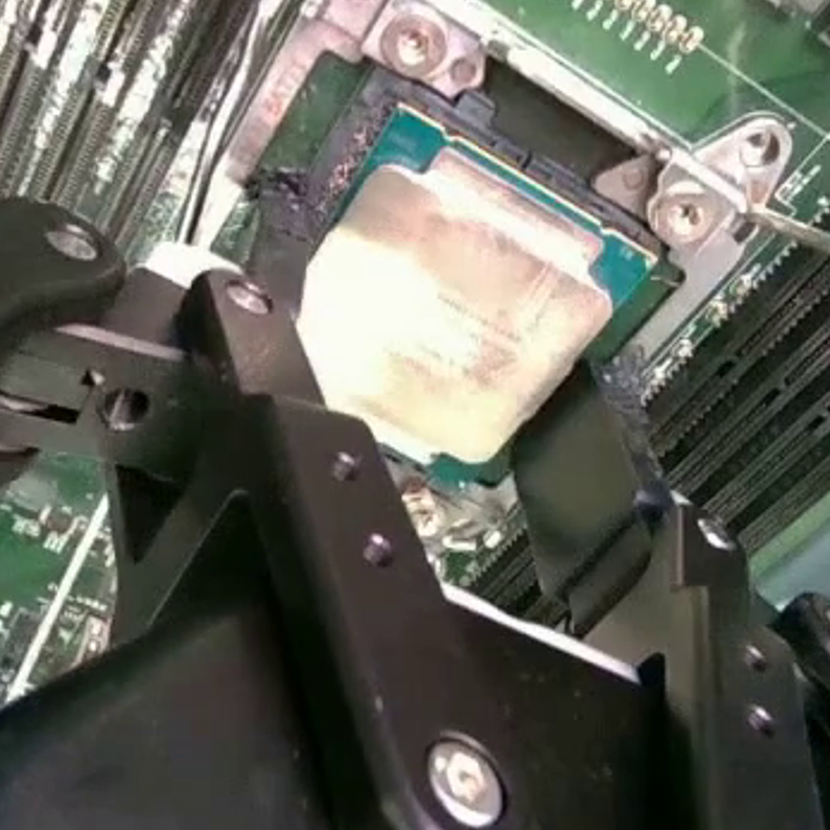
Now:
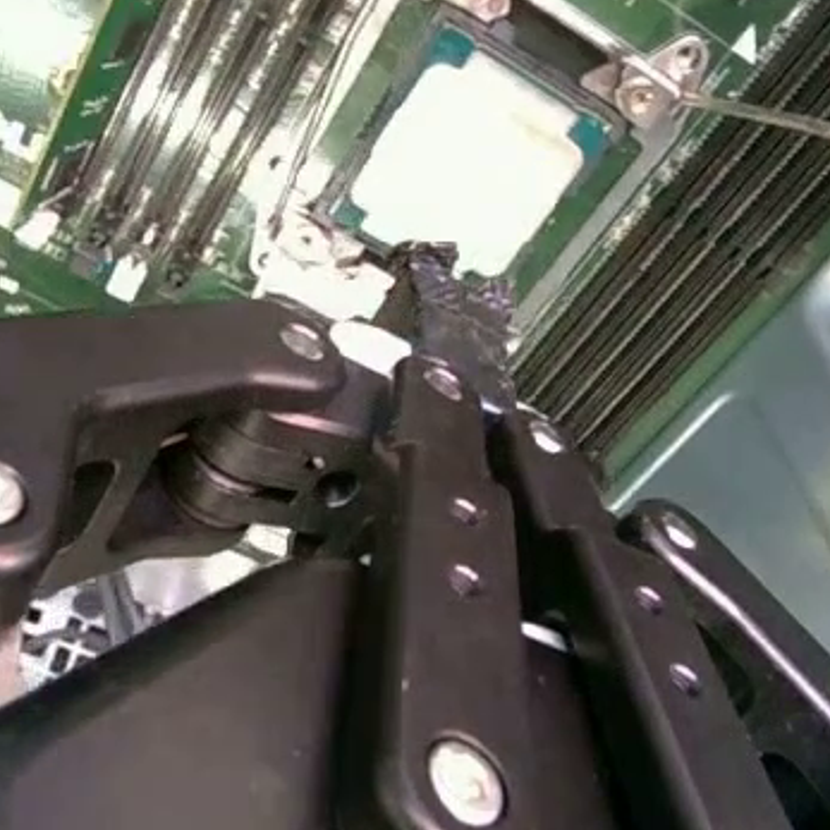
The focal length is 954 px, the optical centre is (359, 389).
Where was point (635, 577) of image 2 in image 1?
on the gripper
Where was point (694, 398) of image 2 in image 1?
hidden
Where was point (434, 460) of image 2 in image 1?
on the gripper
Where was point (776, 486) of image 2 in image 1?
out of view
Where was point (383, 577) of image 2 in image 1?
on the gripper
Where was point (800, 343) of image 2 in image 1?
out of view
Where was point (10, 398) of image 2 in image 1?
on the gripper
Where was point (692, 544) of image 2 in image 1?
on the gripper
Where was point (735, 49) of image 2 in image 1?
out of view
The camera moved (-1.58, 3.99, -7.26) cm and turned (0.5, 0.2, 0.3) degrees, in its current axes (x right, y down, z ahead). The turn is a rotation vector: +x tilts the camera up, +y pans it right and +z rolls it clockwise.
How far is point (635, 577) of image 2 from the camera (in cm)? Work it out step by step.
In image 1: it moves with the camera, so can't triangulate
Depth ≈ 9.9 cm
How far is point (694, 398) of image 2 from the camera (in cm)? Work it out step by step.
In image 1: hidden, so can't triangulate
Depth ≈ 25.8 cm
